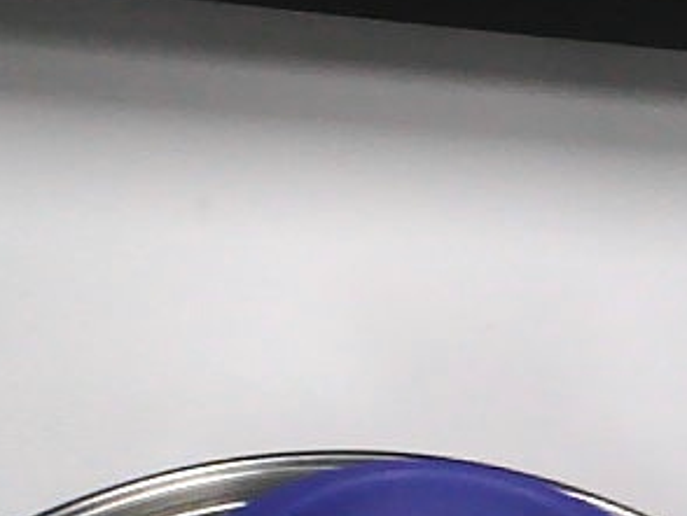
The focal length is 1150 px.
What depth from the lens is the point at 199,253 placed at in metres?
0.38

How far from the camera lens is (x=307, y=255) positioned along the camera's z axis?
38.7 centimetres

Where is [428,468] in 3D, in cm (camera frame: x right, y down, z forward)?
(0.9, 2.3, 12.6)

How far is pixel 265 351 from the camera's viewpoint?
39.8 centimetres

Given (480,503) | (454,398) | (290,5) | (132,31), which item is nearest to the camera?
(480,503)

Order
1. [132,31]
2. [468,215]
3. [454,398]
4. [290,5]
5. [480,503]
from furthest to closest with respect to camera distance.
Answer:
[454,398] → [468,215] → [132,31] → [290,5] → [480,503]

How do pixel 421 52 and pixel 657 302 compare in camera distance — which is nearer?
pixel 421 52

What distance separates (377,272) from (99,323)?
0.09 meters

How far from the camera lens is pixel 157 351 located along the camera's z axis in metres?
0.39

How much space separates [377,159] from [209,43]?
64mm

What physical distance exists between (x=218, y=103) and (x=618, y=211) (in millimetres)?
139

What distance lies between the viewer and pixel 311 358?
401 millimetres

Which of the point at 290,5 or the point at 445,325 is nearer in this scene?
the point at 290,5

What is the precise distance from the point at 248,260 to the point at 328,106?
0.189 ft

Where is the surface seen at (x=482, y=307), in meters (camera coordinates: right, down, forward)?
(0.049, 0.017, 0.401)

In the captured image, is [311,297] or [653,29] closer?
[653,29]

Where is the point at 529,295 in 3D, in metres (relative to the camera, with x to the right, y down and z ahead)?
(0.065, 0.013, 0.401)

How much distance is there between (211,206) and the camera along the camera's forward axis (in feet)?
1.24

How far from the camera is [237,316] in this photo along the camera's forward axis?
39.2 cm

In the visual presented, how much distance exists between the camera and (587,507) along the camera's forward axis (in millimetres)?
124

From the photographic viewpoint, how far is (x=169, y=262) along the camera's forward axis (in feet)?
1.25

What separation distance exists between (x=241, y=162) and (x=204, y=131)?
0.049ft

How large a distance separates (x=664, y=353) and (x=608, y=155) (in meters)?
0.08
